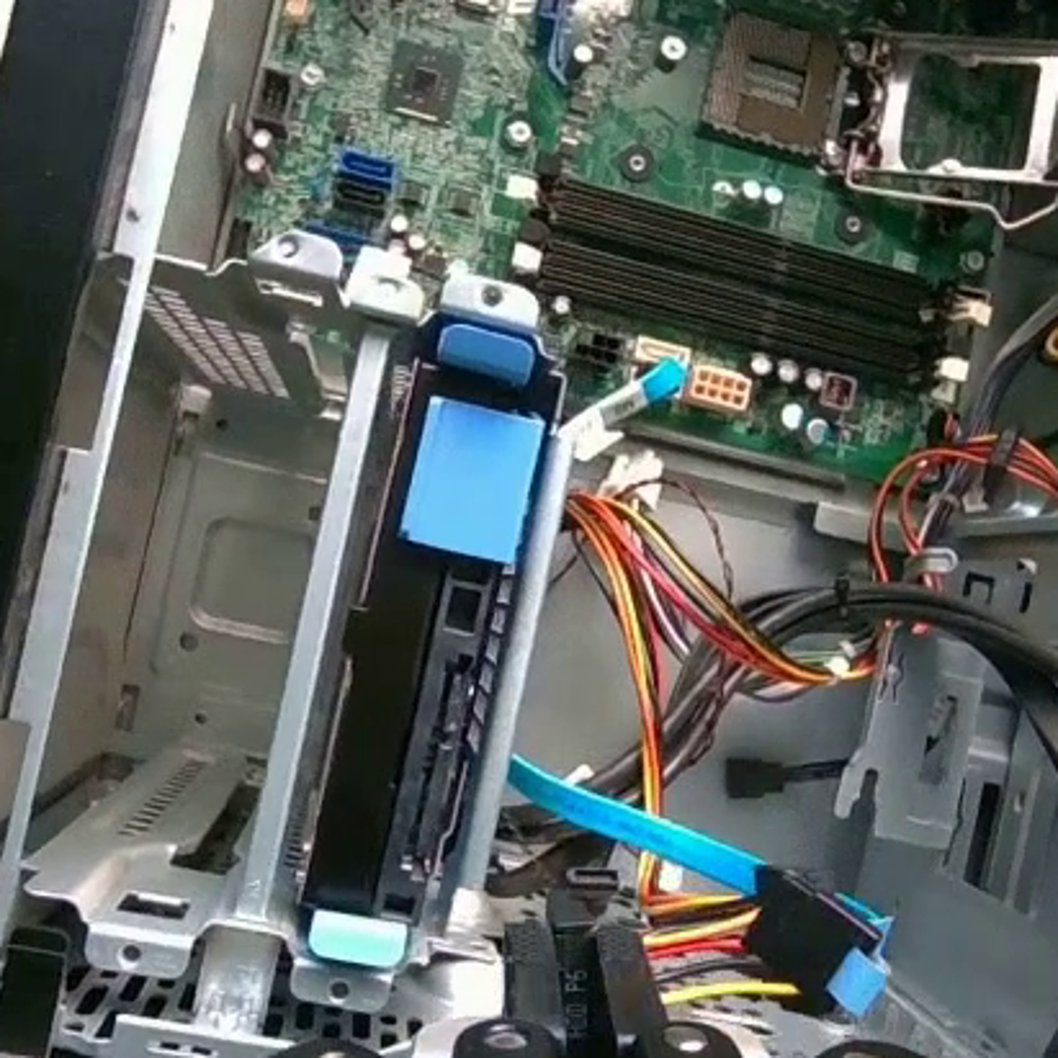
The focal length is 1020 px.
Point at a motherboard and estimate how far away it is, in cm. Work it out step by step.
Position in the image: (598, 124)
Edges: (263, 72), (993, 225)
Apparent size = sqrt((993 - 263)^2 + (225 - 72)^2) = 746 px
Physical size ≈ 23.9 cm
Distance = focal length * physical size / apparent size = 1020 * 23.9 / 746 = 32.7 cm
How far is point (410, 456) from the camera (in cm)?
18.2
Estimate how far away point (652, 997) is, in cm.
12.4
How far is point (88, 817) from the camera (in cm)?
22.1
